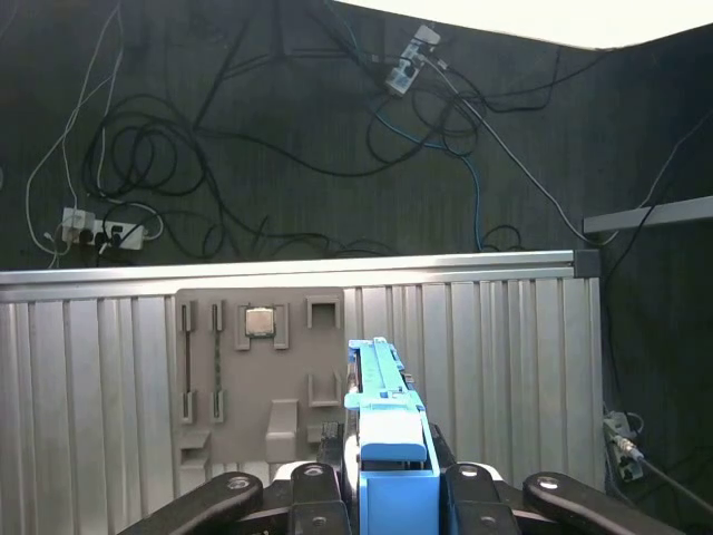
Next: depth of pixel column 552, row 113 minus depth of the grey fixture plate at pixel column 262, row 373.
approximately 0.884 meters
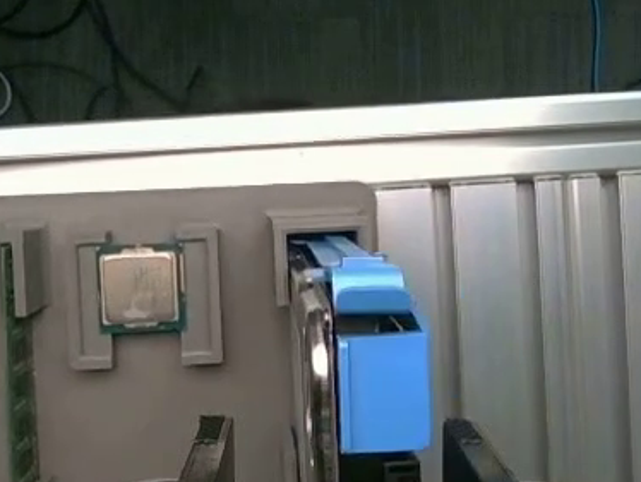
Next: depth of pixel column 393, row 28 minus depth of the grey holder at pixel column 237, row 213.
approximately 0.833 meters
